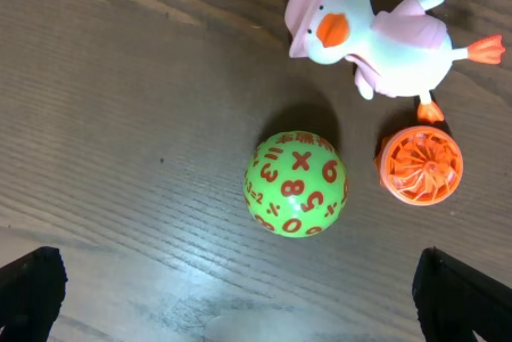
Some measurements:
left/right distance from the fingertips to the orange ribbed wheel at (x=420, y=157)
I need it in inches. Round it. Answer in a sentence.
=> The lateral shift required before the jaws line up with the orange ribbed wheel at (x=420, y=157) is 5 in right.
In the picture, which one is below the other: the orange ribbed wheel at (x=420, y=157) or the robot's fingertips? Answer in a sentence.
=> The robot's fingertips appear below the orange ribbed wheel at (x=420, y=157) in the picture.
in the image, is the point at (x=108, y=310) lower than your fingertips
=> Yes.
